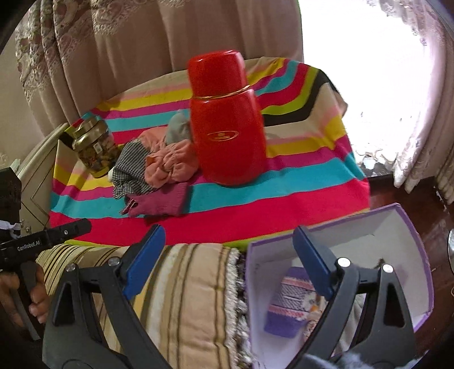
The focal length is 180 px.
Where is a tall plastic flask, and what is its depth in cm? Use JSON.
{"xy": [227, 125], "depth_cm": 24.4}
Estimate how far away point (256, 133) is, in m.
0.270
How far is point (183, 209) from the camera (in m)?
0.304
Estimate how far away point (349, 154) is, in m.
0.308
